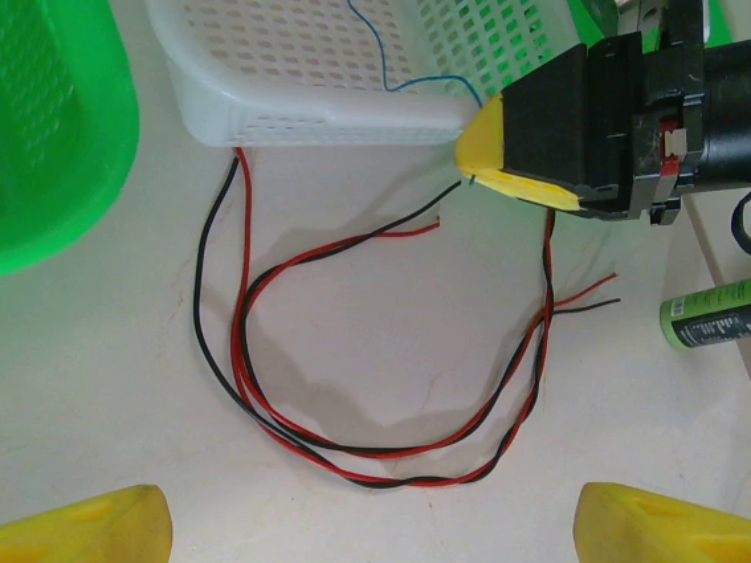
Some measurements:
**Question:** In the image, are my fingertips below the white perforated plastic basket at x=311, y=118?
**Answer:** Yes.

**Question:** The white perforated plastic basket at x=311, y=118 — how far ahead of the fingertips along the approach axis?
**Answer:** 16.0 centimetres.

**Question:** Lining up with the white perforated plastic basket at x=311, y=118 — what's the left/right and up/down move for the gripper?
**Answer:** 2.4 centimetres left; 5.3 centimetres up.

